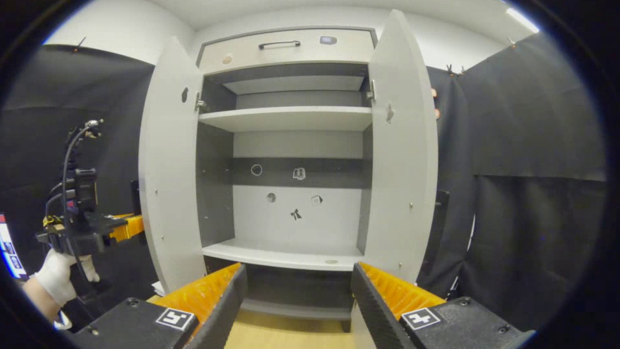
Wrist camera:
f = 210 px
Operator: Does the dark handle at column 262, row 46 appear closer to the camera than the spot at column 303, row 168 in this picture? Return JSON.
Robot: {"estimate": true}
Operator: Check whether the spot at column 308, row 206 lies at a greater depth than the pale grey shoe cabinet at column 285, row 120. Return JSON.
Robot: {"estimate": true}
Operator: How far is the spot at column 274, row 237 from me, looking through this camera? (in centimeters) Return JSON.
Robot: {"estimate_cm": 65.0}
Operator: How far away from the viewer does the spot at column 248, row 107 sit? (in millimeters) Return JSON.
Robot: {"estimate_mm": 591}
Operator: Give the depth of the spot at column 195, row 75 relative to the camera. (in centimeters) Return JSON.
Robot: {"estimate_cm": 35.7}
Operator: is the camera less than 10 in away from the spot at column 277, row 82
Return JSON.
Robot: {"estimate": false}
